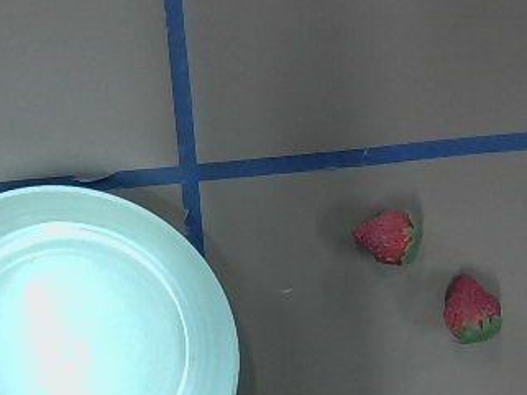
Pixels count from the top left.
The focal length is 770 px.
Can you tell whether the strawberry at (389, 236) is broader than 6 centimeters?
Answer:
Nope
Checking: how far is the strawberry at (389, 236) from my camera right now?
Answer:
Around 41.9 centimeters.
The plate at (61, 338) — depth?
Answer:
44.8 centimeters.
